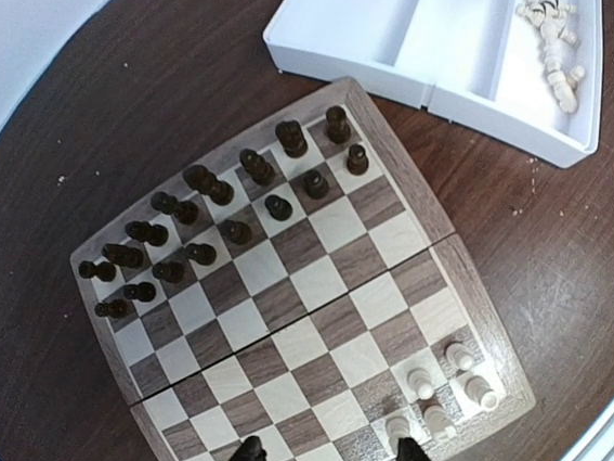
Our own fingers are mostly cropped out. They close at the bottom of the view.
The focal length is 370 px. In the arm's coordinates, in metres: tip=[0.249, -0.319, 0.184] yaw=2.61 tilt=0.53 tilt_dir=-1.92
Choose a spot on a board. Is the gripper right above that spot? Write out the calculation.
Board: pixel (289, 342)
Spot straight below the gripper: (354, 365)
Gap right in the image: about -0.045 m
Gap up in the image: about 0.015 m
Image right, in the arm's axes = (cos(yaw), sin(yaw)) = (cos(2.61), sin(2.61)) = (-0.862, 0.507)
Image up, in the arm's axes = (-sin(yaw), cos(yaw)) = (-0.507, -0.862)
Move = gap right * image right + gap up * image up = -0.045 * (-0.862, 0.507) + 0.015 * (-0.507, -0.862) = (0.031, -0.036) m
Target = tip + move = (0.249, -0.319) + (0.031, -0.036) = (0.280, -0.355) m
Length of the move = sqrt(0.031^2 + (-0.036)^2) = 0.048 m
Lined up (within 0.02 m)? 0.048 >= 0.02, so no
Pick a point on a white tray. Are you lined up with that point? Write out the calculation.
White tray: pixel (455, 54)
Spot straight below the gripper: (354, 365)
Gap right in the image: about 0.089 m
Gap up in the image: about 0.253 m
Image right, in the arm's axes = (cos(yaw), sin(yaw)) = (cos(2.61), sin(2.61)) = (-0.862, 0.507)
Image up, in the arm's axes = (-sin(yaw), cos(yaw)) = (-0.507, -0.862)
Move = gap right * image right + gap up * image up = 0.089 * (-0.862, 0.507) + 0.253 * (-0.507, -0.862) = (-0.205, -0.173) m
Target = tip + move = (0.249, -0.319) + (-0.205, -0.173) = (0.044, -0.492) m
Length of the move = sqrt((-0.205)^2 + (-0.173)^2) = 0.268 m
Lined up (within 0.02 m)? 0.268 >= 0.02, so no
